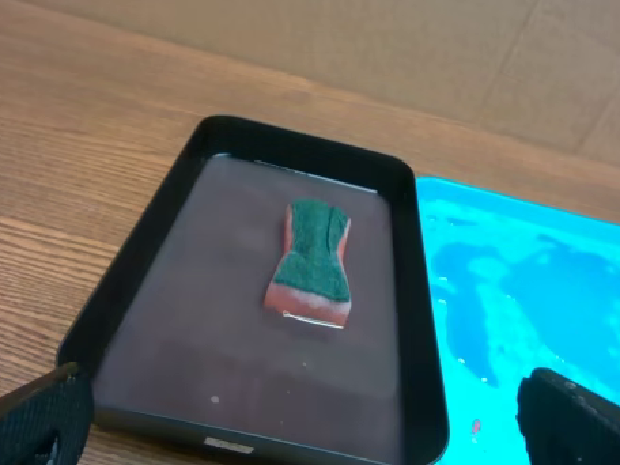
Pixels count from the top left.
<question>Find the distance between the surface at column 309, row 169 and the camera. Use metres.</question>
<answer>approx. 0.404 metres</answer>
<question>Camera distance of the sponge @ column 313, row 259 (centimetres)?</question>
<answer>approx. 29.7 centimetres</answer>
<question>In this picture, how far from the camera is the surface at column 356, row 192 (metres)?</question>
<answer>approx. 0.406 metres</answer>
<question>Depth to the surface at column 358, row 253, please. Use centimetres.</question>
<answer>approx. 34.6 centimetres</answer>
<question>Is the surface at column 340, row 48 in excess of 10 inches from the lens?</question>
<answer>yep</answer>
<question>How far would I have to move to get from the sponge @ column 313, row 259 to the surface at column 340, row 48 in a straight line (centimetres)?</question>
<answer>approx. 37.8 centimetres</answer>
